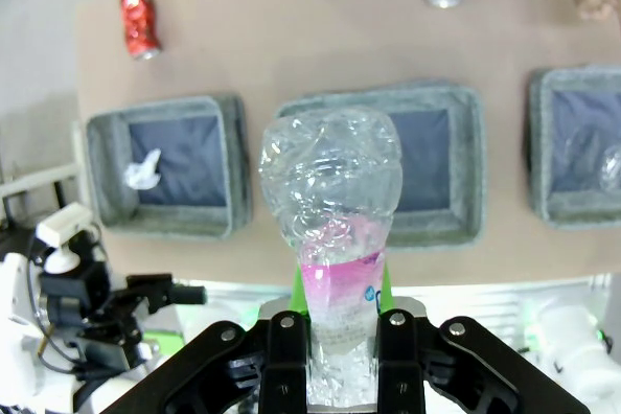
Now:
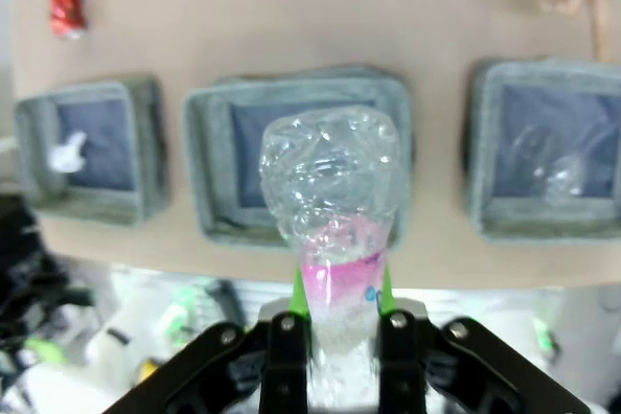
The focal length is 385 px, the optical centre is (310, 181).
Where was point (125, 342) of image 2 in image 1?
hidden
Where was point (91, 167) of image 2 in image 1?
[167, 185]
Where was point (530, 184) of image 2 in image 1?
[582, 179]
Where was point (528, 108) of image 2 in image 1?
[576, 109]
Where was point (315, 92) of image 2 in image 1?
[394, 104]
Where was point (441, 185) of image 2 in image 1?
[507, 184]
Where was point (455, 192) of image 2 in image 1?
[519, 190]
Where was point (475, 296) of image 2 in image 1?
[532, 294]
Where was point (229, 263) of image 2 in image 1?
hidden
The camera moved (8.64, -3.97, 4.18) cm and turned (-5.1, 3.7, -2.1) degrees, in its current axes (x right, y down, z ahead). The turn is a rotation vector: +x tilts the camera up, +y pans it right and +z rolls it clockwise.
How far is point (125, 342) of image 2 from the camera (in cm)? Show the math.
Same point in image 1: hidden, so can't triangulate
Depth ≈ 68.5 cm
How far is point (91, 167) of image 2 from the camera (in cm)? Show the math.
Same point in image 1: (167, 185)
Lens distortion: too large to triangulate
Depth ≈ 61.8 cm
